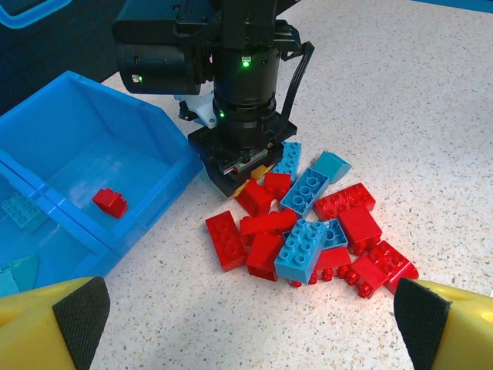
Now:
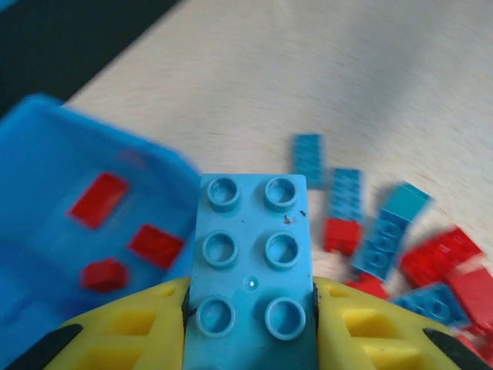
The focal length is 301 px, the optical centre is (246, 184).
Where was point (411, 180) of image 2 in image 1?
[338, 153]
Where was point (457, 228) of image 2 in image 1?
[361, 184]
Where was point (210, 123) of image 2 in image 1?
hidden
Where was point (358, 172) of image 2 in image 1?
[298, 144]
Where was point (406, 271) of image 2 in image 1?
[318, 211]
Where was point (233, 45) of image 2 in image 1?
hidden
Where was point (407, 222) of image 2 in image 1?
[326, 178]
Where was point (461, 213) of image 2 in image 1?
[371, 178]
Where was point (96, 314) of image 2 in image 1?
on the gripper
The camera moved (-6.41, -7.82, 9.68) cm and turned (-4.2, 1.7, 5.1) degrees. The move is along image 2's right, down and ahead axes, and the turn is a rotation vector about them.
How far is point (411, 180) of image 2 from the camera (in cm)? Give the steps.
In image 1: (338, 153)
Lens distortion: small
Corrected for the turn = (338, 153) rotated by (4.2, -1.7, -5.1) degrees = (325, 123)
Disparity in x = 325 - 411 = -86 px
Pixels from centre = 325 - 246 = 79 px
Depth = (focal length × move right - pixels from centre × move ahead) / disparity = (301 × (-6.41) - 79 × 9.68) / (-86) = (-1929.41 - 764.72) / (-86) = -2694.13 / (-86) = 31.3 cm
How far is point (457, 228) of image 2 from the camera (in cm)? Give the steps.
In image 1: (361, 184)
Lens distortion: small
Corrected for the turn = (361, 184) rotated by (4.2, -1.7, -5.1) degrees = (350, 152)
Disparity in x = 350 - 457 = -107 px
Pixels from centre = 350 - 246 = 104 px
Depth = (focal length × move right - pixels from centre × move ahead) / disparity = (301 × (-6.41) - 104 × 9.68) / (-107) = (-1929.41 - 1006.72) / (-107) = -2936.13 / (-107) = 27.4 cm
